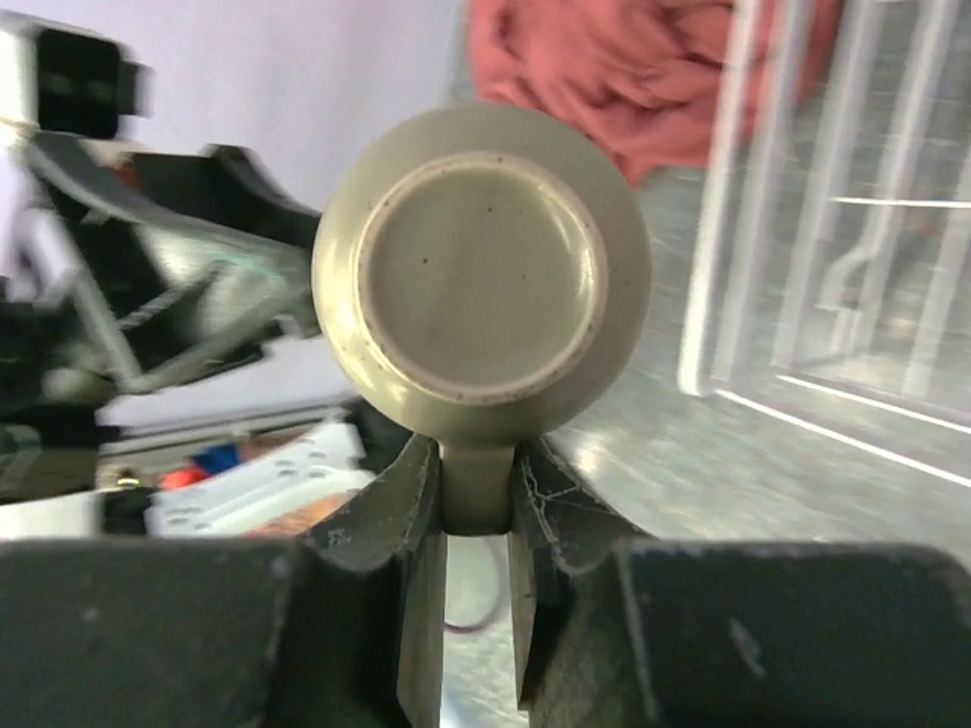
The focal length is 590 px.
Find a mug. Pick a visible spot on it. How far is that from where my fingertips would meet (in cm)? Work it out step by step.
Where the fingertips would meet: pixel (478, 433), depth ≈ 14.9 cm
Mug: pixel (480, 269), depth ≈ 9.3 cm
Forward = object depth - fingertip depth = 9.3 - 14.9 = -5.6 cm
Right of the fingertips ≈ 0.1 cm
Down from the fingertips ≈ -3.2 cm
Straight-line distance = √(forward² + right² + down²) = √((-5.6)² + 0.1² + (-3.2)²) = 6.5 cm
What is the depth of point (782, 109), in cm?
32.7
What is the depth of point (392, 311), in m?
0.094
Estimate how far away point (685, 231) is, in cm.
40.2
